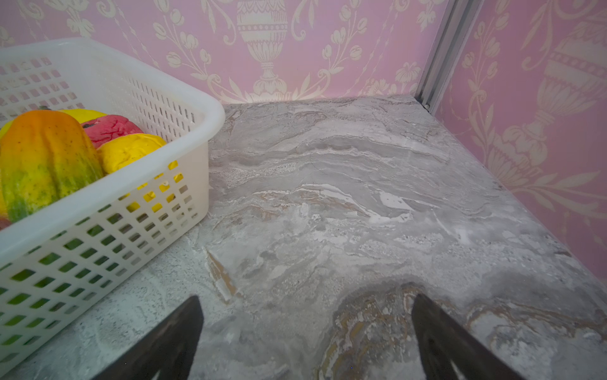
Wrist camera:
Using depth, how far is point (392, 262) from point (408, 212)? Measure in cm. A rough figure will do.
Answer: 7 centimetres
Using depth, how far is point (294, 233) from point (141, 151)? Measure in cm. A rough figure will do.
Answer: 17 centimetres
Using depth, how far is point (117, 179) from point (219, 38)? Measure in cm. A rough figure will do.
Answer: 33 centimetres
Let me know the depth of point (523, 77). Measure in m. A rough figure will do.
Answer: 0.34 metres
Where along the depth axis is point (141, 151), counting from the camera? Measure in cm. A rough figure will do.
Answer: 20 centimetres
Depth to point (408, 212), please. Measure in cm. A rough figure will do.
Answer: 27 centimetres
